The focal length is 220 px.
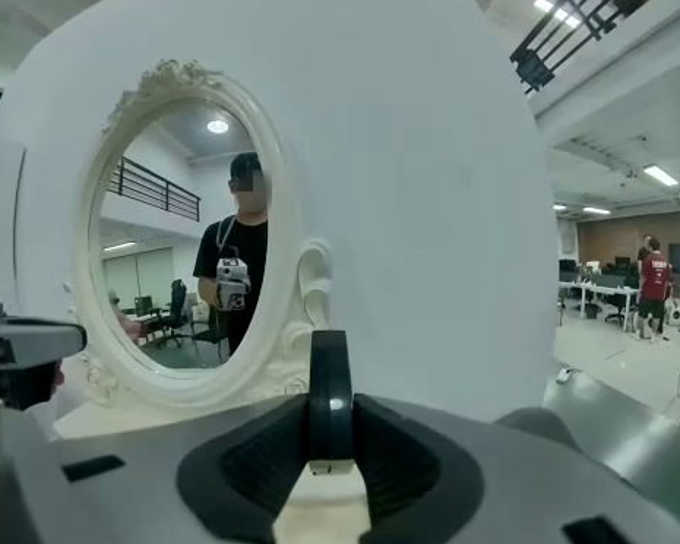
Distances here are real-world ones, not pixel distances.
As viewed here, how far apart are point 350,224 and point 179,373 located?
444 millimetres

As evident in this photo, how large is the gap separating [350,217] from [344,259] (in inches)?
2.71

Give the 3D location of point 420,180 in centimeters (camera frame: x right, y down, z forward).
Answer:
(13.9, -15.9, 36.1)

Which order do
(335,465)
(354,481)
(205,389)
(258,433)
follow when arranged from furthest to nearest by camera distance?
(205,389), (354,481), (335,465), (258,433)

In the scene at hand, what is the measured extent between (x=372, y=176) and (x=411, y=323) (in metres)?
0.260

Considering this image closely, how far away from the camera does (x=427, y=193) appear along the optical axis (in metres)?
0.362

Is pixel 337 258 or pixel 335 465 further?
pixel 337 258

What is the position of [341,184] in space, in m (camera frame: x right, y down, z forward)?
(0.003, -0.141, 0.348)

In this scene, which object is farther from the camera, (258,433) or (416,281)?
(416,281)

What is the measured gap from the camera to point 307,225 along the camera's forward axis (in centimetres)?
34.3

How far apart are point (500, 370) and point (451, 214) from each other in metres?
0.346

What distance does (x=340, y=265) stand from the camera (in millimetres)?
351

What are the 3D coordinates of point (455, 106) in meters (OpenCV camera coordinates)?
(0.232, -0.337, 0.365)

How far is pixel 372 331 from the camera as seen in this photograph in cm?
36.9

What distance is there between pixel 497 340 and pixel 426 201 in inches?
12.28

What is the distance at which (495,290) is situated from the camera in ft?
1.250

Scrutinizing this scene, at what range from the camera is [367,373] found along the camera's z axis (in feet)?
1.228

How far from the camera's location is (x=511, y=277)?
1.257ft

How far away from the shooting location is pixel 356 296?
35.8cm

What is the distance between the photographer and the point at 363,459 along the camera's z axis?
0.289 ft

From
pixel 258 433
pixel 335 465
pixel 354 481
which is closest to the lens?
pixel 258 433

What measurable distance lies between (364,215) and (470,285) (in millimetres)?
231
